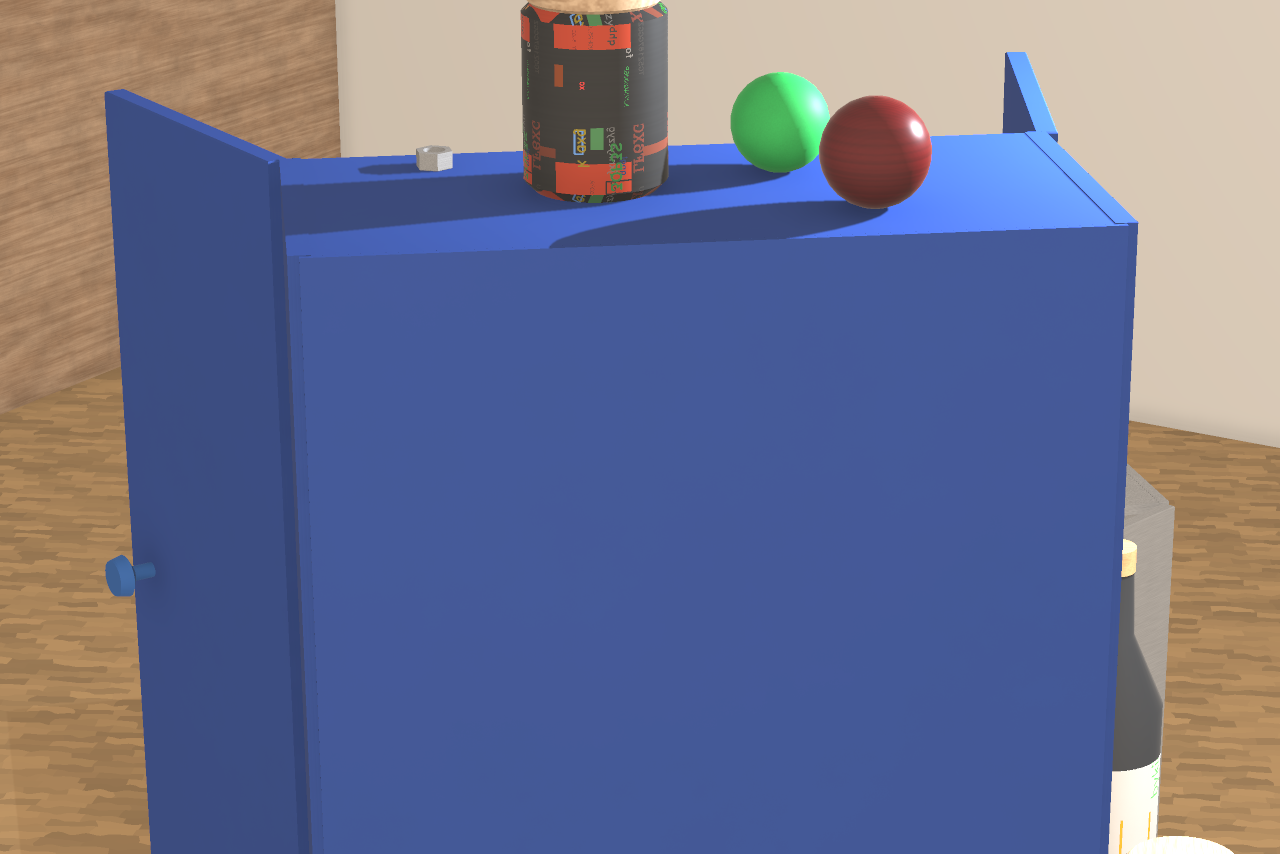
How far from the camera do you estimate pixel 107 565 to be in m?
2.10

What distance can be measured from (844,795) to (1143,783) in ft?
1.51

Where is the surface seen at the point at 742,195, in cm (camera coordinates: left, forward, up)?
(-5.7, 178.2, 12.9)

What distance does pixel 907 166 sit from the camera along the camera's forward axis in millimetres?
1723

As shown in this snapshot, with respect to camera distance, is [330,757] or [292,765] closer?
[330,757]

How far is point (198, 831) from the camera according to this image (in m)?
2.13

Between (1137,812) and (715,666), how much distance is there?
1.799ft

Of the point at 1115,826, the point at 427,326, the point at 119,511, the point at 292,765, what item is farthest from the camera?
the point at 119,511

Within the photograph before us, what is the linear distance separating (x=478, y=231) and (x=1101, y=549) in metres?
0.39

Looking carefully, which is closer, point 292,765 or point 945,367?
point 945,367

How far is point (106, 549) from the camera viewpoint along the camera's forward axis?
204.19 inches

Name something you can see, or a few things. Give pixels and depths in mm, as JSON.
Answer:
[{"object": "nut", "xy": [434, 158], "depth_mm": 1832}]

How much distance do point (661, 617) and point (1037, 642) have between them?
214 millimetres

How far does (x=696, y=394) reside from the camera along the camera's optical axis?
1.72 meters

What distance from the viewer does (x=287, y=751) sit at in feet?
6.52

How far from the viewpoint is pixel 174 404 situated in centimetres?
203.1

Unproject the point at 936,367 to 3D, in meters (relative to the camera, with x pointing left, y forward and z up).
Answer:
(-0.160, 1.732, 0.032)

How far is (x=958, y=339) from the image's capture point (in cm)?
172.9
